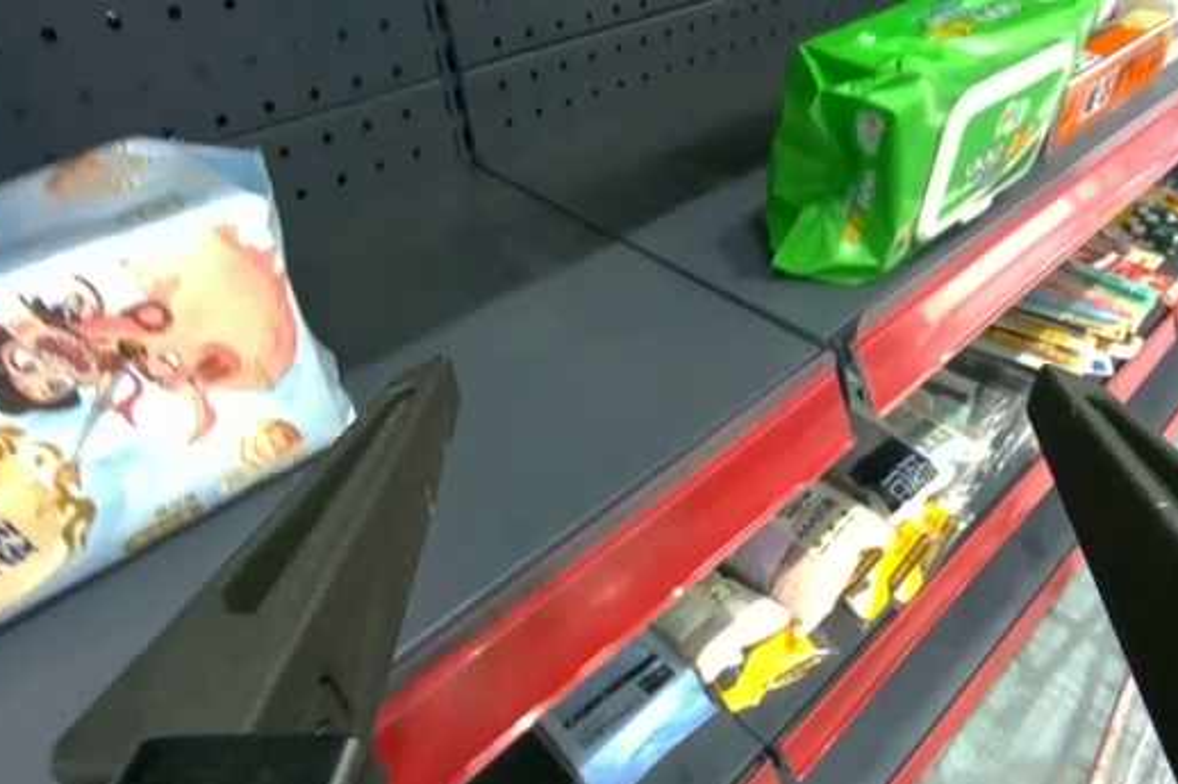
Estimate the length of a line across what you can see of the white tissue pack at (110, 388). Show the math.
Real size ≈ 12.6 cm
Endpoints: (31, 174), (164, 532)
Size in the image = √((164 - 31)² + (532 - 174)²) = 382 px
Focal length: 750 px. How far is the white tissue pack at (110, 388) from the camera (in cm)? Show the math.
Distance = focal length × real size / size in the image = 750 × 12.6 / 382 = 24.7 cm
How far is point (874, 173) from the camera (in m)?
0.32
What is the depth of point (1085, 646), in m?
1.24
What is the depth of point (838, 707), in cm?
68.1
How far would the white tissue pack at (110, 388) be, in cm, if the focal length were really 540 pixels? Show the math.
Distance = focal length × real size / size in the image = 540 × 12.6 / 382 = 17.8 cm
